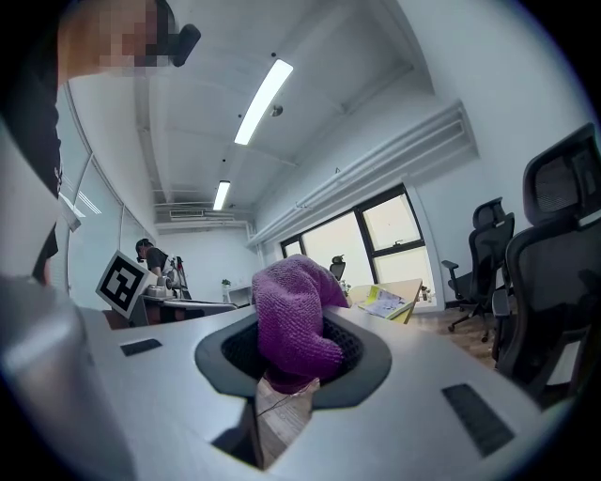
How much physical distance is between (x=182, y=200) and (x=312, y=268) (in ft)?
15.101

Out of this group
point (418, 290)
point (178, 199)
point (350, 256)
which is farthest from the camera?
point (178, 199)

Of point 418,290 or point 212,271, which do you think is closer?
point 418,290

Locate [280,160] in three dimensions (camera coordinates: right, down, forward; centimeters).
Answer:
(-30.6, -151.2, 267.2)

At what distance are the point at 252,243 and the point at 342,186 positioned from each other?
3.345 meters

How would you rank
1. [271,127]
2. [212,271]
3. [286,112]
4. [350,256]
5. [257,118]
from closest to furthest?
[257,118] → [286,112] → [271,127] → [350,256] → [212,271]

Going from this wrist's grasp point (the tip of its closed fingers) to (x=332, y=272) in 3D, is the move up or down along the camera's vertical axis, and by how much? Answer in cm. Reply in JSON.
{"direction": "down", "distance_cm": 66.4}

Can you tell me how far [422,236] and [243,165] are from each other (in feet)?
11.567

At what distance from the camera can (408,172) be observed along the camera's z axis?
1.460 meters

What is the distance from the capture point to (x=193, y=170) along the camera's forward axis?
99.96 inches

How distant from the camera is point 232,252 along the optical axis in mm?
4317

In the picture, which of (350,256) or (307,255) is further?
(307,255)

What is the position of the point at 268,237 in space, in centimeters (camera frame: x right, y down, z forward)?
(-80.5, 6.7, 411.9)

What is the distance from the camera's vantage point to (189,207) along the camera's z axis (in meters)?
3.330

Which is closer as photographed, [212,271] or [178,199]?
[178,199]

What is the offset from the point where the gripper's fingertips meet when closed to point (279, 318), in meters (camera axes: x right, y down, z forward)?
(-0.002, -0.008, -0.037)

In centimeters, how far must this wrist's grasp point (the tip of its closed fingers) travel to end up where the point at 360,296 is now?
111.2

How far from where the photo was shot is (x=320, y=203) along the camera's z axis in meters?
2.677

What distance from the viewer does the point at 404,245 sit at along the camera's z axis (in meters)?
1.805

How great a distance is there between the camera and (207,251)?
12.770ft

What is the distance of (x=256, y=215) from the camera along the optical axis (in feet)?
15.069

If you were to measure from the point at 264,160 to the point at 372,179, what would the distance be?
2.202 m

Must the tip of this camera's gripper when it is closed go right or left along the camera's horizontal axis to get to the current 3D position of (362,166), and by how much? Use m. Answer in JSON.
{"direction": "right", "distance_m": 0.874}

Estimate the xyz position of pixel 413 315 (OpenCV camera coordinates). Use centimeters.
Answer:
(166.3, 113.1, 149.7)

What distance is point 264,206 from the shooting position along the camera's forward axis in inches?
162.94

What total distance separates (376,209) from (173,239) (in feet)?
16.736

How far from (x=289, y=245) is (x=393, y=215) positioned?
9.343 feet
